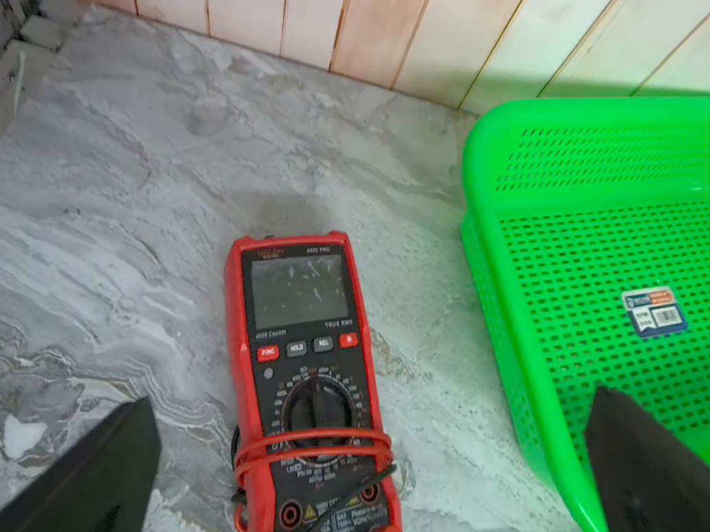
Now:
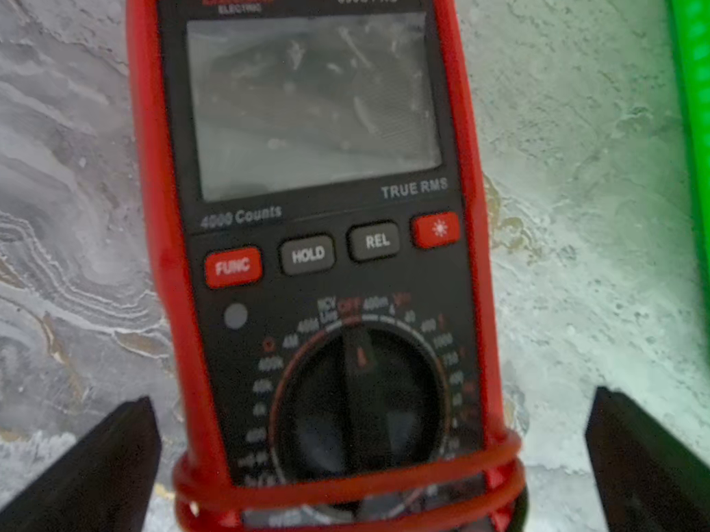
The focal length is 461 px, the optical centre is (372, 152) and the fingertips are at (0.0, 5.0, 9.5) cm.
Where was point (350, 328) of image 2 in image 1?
[313, 379]
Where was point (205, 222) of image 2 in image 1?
[257, 336]
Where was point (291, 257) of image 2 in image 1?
[290, 349]
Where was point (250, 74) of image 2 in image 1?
[274, 280]
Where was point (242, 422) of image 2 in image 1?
[270, 417]
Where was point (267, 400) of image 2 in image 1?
[280, 408]
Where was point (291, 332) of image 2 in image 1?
[289, 380]
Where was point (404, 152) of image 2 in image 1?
[334, 310]
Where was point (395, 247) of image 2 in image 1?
[331, 346]
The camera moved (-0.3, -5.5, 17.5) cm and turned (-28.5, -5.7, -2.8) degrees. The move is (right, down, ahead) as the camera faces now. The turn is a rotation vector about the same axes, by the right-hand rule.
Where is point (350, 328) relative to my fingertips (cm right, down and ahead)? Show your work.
Match in image 1: (313, 379)
Lens distortion: small, but non-square pixels can throw off triangulation
Depth by eye ≈ 9.9 cm
Right of the camera ≈ -0.5 cm
Down from the camera ≈ 3.5 cm
Offset = (right, down, depth) - fingertips = (-0.5, 3.5, 9.9) - (0.0, 5.0, 9.5) = (-0.5, -1.5, 0.4) cm
Between the fingers? maybe
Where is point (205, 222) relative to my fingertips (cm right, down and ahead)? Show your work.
Match in image 1: (257, 336)
Lens distortion: small, but non-square pixels can throw off triangulation
Depth by eye ≈ 9.7 cm
Right of the camera = (x - centre x) × depth / focal length = (205 - 372) × 9.7 / 461 = -3.5 cm
Down from the camera = (y - centre y) × depth / focal length = (222 - 152) × 9.7 / 461 = 1.5 cm
Offset = (right, down, depth) - fingertips = (-3.5, 1.5, 9.7) - (0.0, 5.0, 9.5) = (-3.5, -3.5, 0.2) cm
Between the fingers? no
